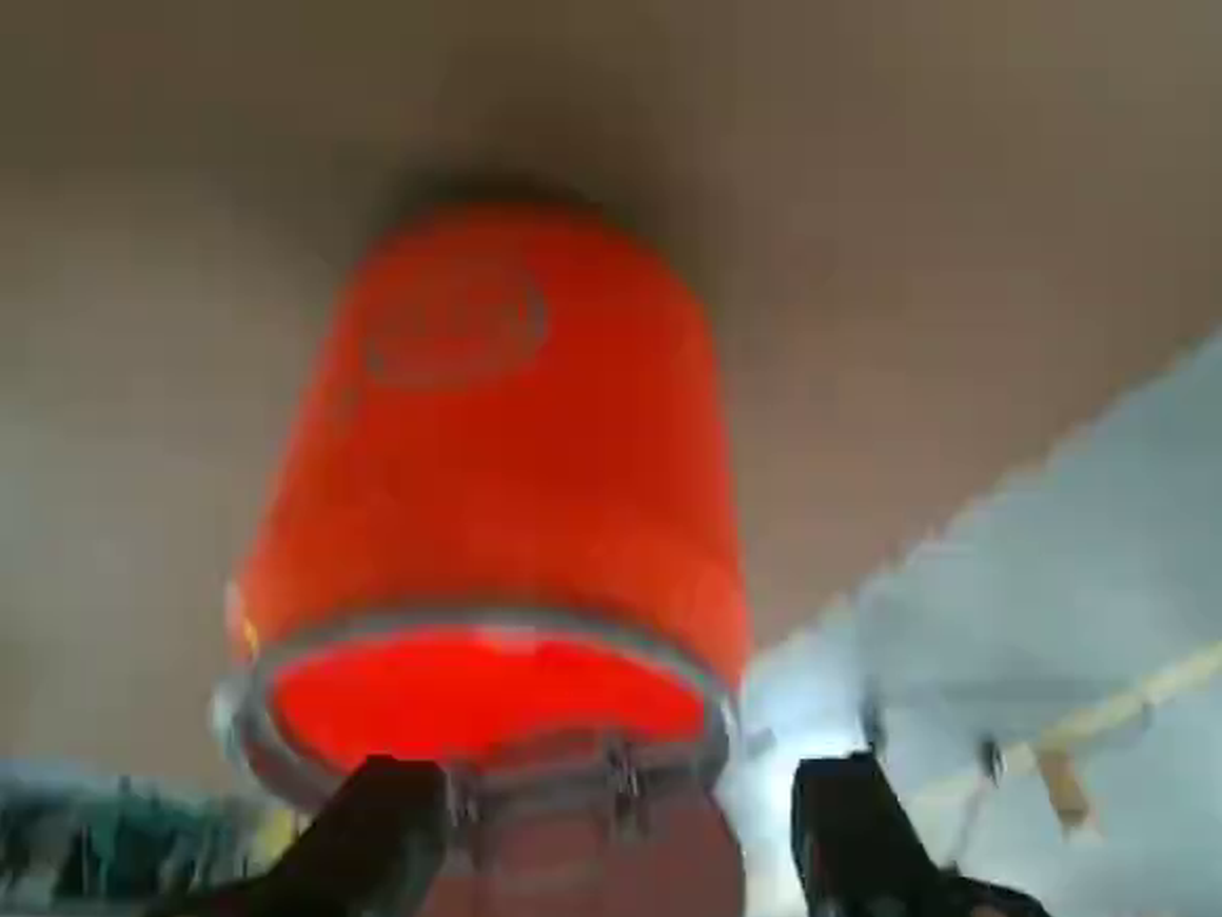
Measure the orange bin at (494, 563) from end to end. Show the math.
Actual size ≈ 21.3 cm
Endpoints: (452, 208), (500, 745)
Size in the image = √((500 − 452)² + (745 − 208)²) = 539 px
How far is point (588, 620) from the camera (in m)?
0.213
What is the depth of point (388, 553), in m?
0.215
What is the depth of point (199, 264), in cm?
34.4
